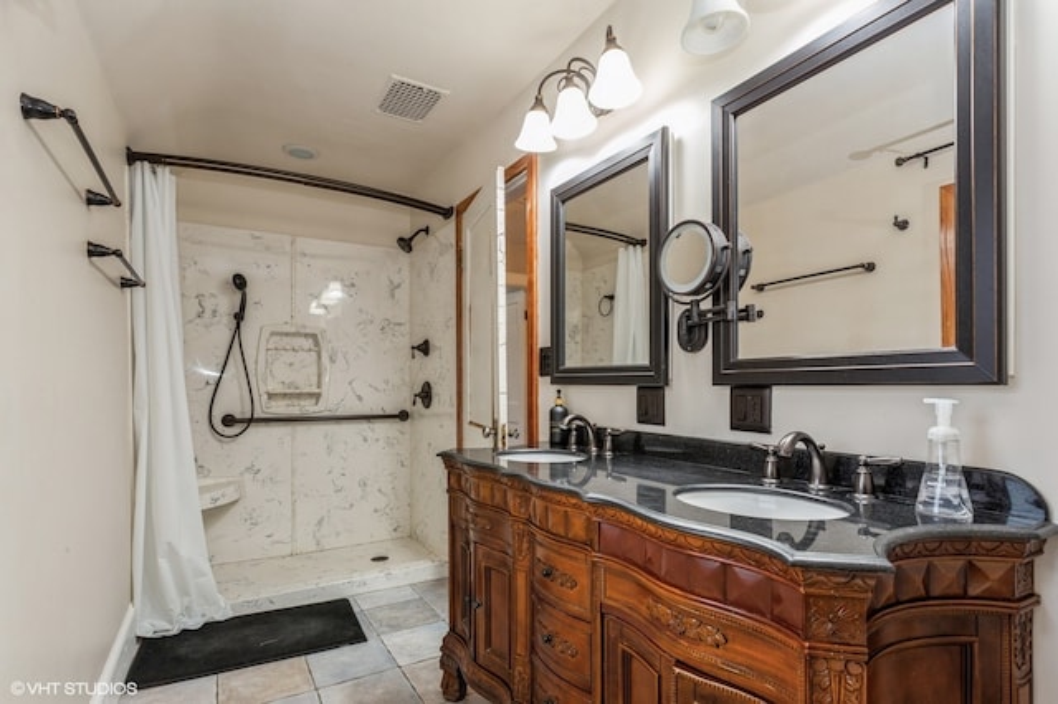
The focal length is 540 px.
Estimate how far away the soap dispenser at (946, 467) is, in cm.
96.1
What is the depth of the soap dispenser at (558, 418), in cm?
211.9
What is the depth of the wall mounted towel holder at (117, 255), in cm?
224.9
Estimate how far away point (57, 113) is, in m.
1.228
